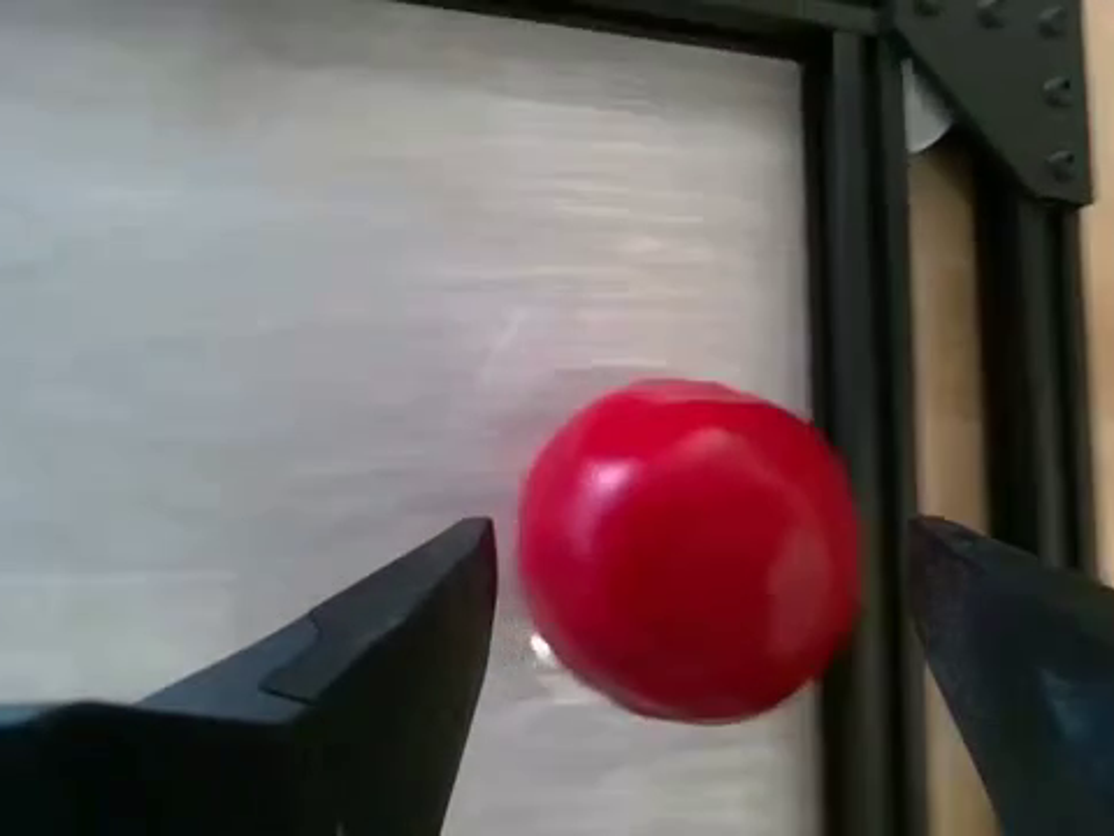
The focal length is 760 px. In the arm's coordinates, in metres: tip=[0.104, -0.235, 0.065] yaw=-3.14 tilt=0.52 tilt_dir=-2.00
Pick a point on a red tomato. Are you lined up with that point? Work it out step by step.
Red tomato: pixel (690, 551)
Spot straight below the gripper: (673, 541)
Error right in the image ≈ 0.003 m
Error up in the image ≈ -0.002 m
Image right, in the arm's axes = (cos(yaw), sin(yaw)) = (cos(-3.14), sin(-3.14)) = (-1.000, -0.002)
Image up, in the arm's axes = (-sin(yaw), cos(yaw)) = (0.002, -1.000)
Move = error right · image right + error up · image up = 0.003 · (-1.000, -0.002) + (-0.002) · (0.002, -1.000) = (-0.003, 0.002) m
Target = tip + move = (0.104, -0.235) + (-0.003, 0.002) = (0.101, -0.233) m
Distance to move = √((-0.003)² + 0.002²) = 0.004 m
Lined up (within 0.02 m)? 0.004 < 0.02, so yes
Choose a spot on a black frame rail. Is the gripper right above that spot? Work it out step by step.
Black frame rail: pixel (855, 349)
Spot straight below the gripper: (673, 541)
Error right in the image ≈ 0.061 m
Error up in the image ≈ 0.045 m
Image right, in the arm's axes = (cos(yaw), sin(yaw)) = (cos(-3.14), sin(-3.14)) = (-1.000, -0.002)
Image up, in the arm's axes = (-sin(yaw), cos(yaw)) = (0.002, -1.000)
Move = error right · image right + error up · image up = 0.061 · (-1.000, -0.002) + 0.045 · (0.002, -1.000) = (-0.061, -0.045) m
Target = tip + move = (0.104, -0.235) + (-0.061, -0.045) = (0.043, -0.280) m
Distance to move = √((-0.061)² + (-0.045)²) = 0.076 m
Lined up (within 0.02 m)? 0.076 ≥ 0.02, so no
